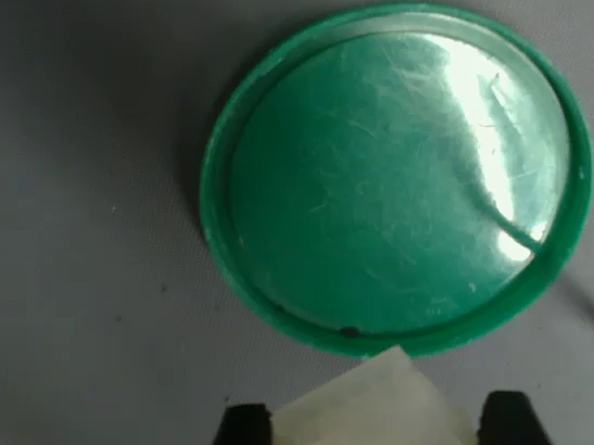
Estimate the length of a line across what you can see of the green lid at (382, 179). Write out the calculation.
Physical span ~ 9.1 cm
Edge pixels: (201, 179), (593, 179)
Apparent span = 593 - 201 = 392 px
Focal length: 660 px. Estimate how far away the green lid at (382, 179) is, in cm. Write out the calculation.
Distance = focal length * physical span / apparent span = 660 * 9.1 / 392 = 15.3 cm
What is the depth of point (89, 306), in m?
0.165
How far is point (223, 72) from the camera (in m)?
0.143
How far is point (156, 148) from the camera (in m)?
0.149
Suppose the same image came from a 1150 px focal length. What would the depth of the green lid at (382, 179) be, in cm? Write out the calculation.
Distance = focal length * physical span / apparent span = 1150 * 9.1 / 392 = 26.7 cm
